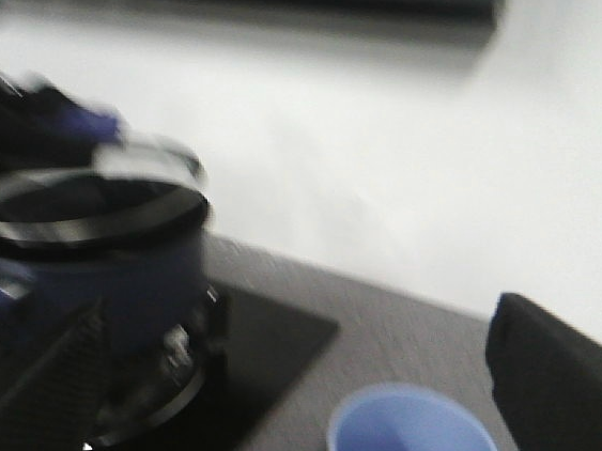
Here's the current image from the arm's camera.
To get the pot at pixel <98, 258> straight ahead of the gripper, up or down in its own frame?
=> down
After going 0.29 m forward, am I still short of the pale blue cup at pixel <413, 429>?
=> no
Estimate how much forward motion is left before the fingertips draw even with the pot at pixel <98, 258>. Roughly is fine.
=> 0.20 m
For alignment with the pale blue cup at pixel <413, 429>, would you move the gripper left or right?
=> right
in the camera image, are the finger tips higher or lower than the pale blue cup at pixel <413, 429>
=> higher
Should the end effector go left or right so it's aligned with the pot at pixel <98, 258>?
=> left
